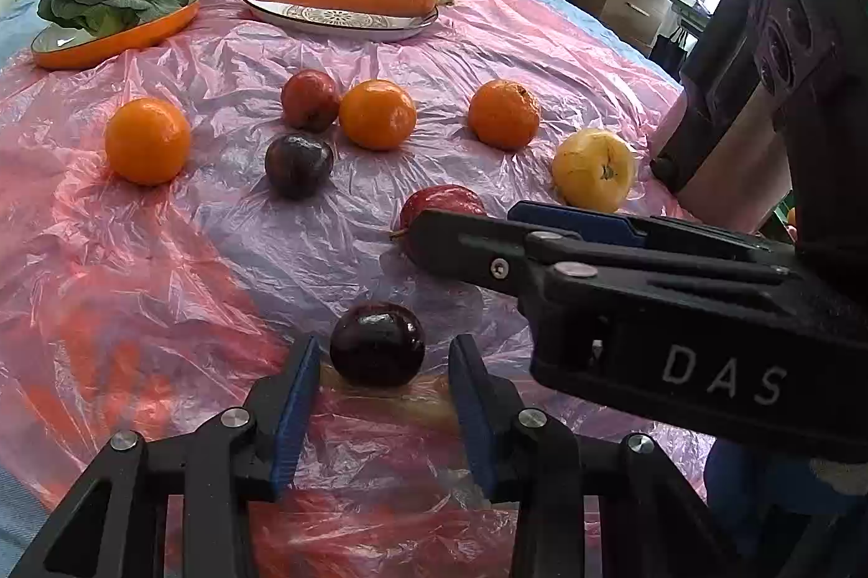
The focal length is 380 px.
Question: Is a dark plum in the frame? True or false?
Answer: true

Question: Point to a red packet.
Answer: no red packet in this image

